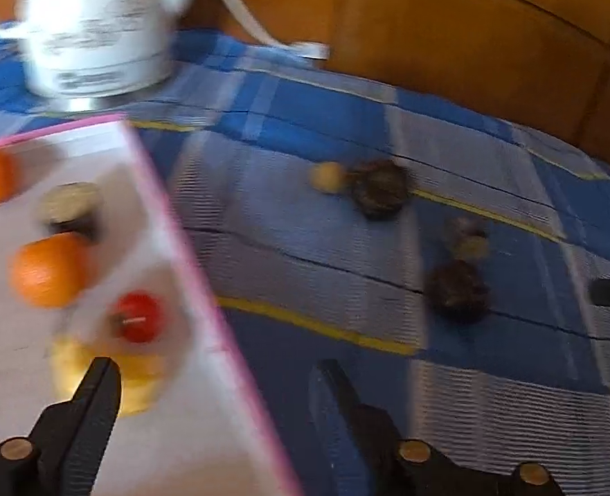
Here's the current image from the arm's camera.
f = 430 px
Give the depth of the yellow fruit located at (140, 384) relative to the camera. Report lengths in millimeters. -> 157mm.
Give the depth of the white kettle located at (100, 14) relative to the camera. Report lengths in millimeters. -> 282mm.
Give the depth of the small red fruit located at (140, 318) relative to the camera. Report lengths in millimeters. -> 180mm.
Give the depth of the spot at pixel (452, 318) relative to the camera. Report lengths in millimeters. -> 250mm.
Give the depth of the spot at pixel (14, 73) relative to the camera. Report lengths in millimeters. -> 364mm.
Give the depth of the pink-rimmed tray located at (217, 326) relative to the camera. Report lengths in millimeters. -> 180mm.
